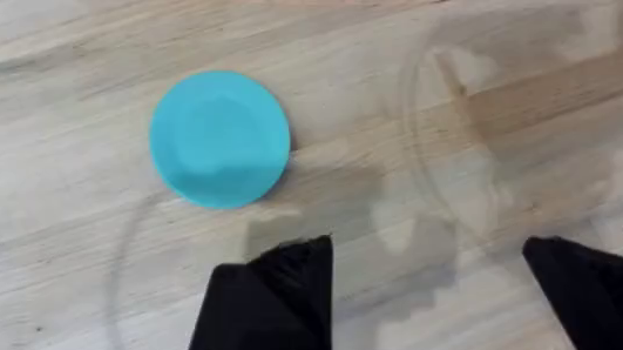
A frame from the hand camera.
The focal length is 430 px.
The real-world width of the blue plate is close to 4 inches.
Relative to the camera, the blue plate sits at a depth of 14 inches.
